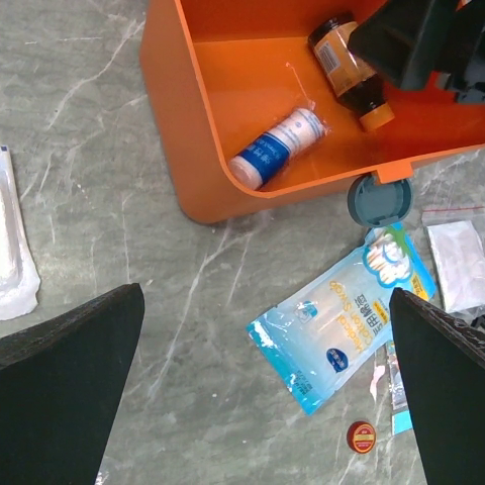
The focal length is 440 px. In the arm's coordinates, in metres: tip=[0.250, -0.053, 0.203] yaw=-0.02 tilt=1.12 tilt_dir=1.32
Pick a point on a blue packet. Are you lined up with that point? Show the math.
Blue packet: at (317, 335)
Spot straight below the gripper: (160, 308)
Gap right in the image: about 0.128 m
Gap up in the image: about -0.019 m
Image right, in the arm's axes = (cos(yaw), sin(yaw)) = (cos(-0.02), sin(-0.02)) = (1.000, -0.020)
Image up, in the arm's axes = (-sin(yaw), cos(yaw)) = (0.020, 1.000)
Move = gap right * image right + gap up * image up = 0.128 * (1.000, -0.020) + (-0.019) * (0.020, 1.000) = (0.128, -0.022) m
Target = tip + move = (0.250, -0.053) + (0.128, -0.022) = (0.378, -0.075) m
Distance to move = sqrt(0.128^2 + (-0.022)^2) = 0.130 m
Lined up (within 0.02 m)? 0.130 >= 0.02, so no
